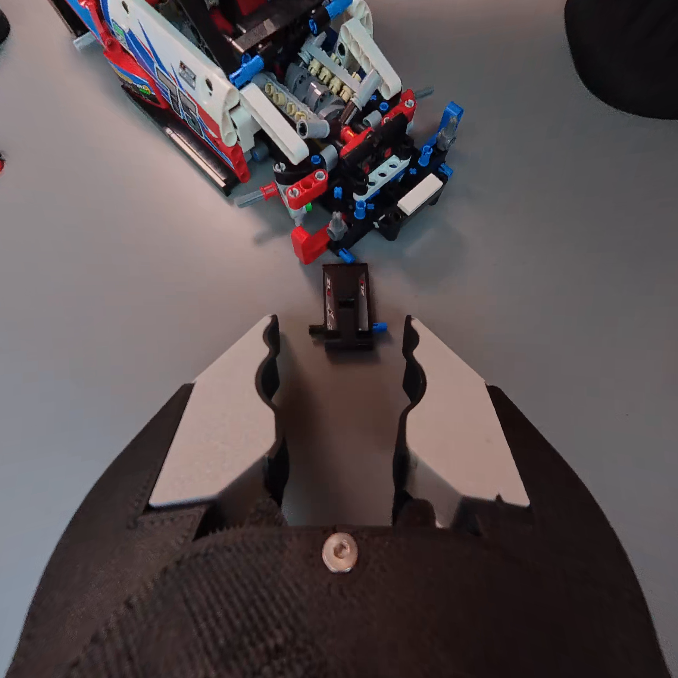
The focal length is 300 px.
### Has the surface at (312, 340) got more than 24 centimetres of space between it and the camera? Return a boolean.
false

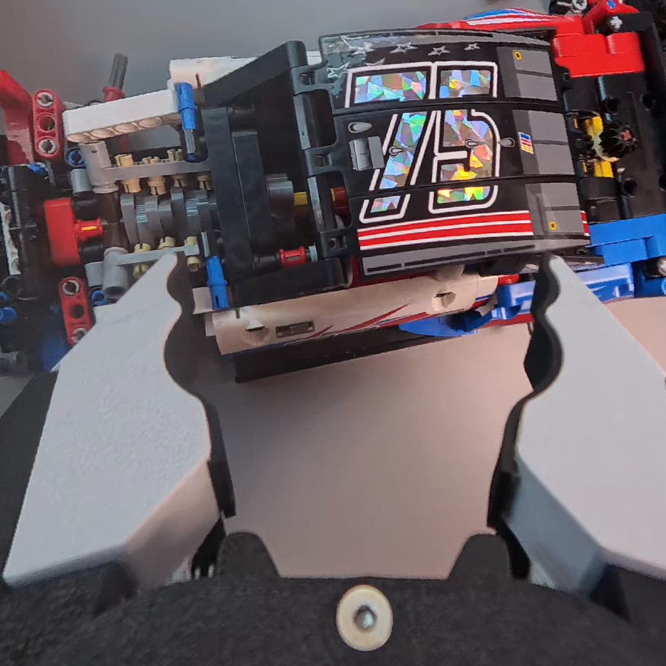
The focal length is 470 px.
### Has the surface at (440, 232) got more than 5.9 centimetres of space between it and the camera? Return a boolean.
true

